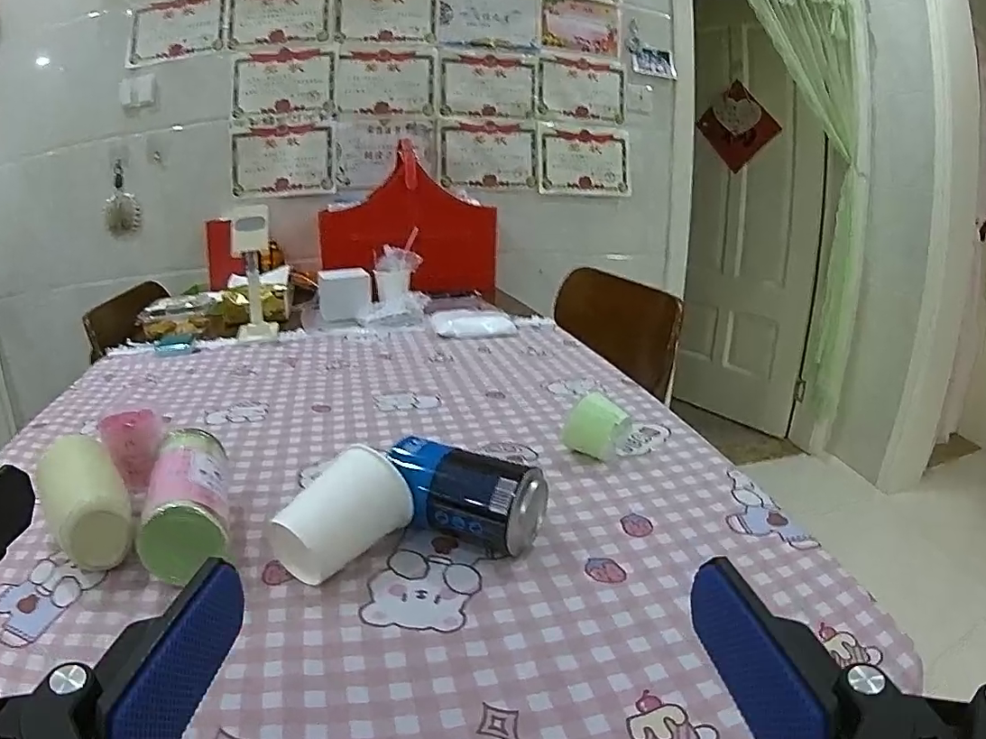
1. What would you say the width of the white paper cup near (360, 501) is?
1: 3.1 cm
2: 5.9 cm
2
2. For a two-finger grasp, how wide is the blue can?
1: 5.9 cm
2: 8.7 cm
1
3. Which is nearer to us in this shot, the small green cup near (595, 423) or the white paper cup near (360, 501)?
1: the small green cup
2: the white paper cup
2
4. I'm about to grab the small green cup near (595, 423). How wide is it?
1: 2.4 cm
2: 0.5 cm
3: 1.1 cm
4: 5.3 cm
4
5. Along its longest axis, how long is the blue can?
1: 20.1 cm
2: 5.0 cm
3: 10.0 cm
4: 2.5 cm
3
